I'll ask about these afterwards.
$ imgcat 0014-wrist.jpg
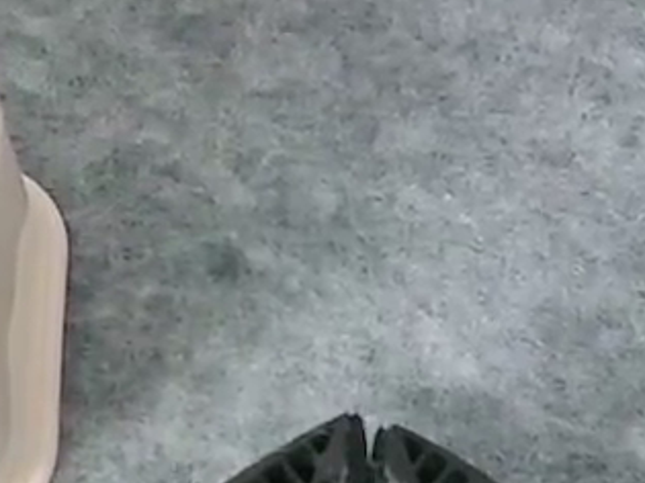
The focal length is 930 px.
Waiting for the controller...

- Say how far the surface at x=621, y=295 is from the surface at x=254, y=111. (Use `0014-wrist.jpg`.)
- 0.087 meters
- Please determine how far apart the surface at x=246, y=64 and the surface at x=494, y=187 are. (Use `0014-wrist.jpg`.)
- 0.060 meters
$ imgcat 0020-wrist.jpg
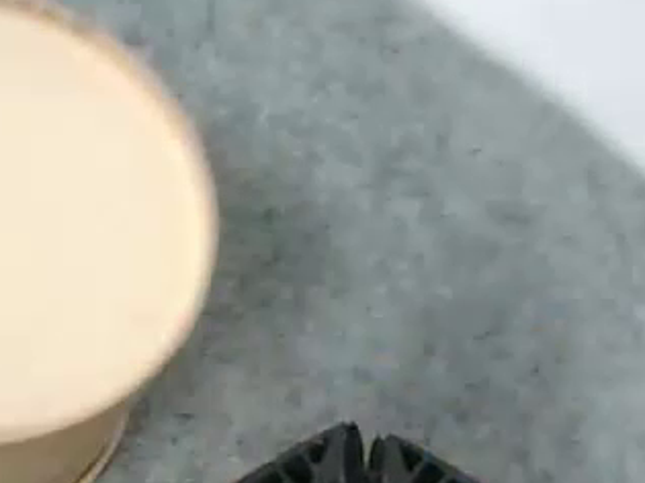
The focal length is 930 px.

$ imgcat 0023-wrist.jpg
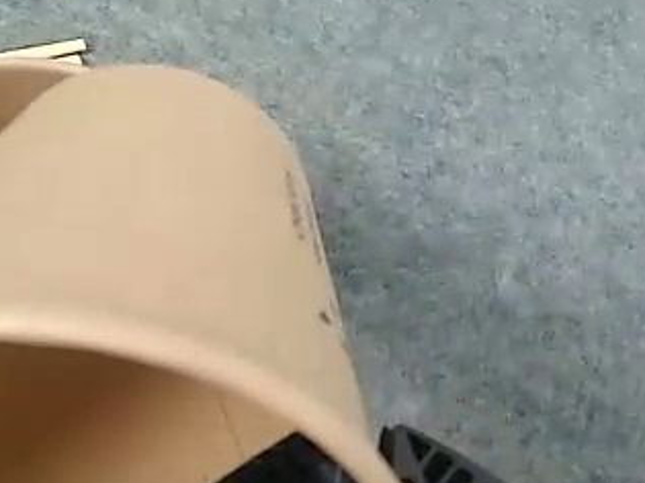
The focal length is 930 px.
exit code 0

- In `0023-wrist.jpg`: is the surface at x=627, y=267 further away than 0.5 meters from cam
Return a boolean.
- false
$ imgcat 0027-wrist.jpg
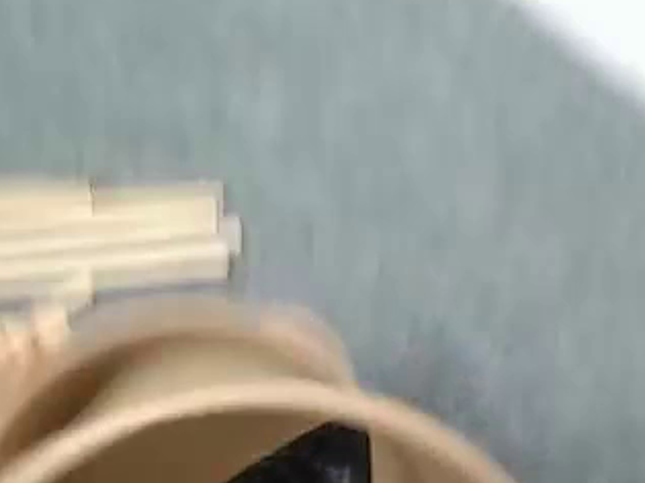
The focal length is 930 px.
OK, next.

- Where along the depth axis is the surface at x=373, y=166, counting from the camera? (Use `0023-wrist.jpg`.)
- 0.406 meters
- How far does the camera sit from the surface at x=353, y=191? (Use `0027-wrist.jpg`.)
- 0.416 meters
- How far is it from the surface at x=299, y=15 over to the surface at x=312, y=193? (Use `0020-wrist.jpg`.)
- 0.050 meters
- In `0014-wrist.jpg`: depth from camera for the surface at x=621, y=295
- 0.190 meters
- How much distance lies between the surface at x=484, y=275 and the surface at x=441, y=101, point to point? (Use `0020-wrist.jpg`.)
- 0.050 meters
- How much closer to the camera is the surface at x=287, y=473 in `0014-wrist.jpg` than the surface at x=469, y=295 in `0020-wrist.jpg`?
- 0.122 meters
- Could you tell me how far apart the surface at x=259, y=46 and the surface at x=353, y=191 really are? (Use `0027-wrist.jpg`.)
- 0.081 meters
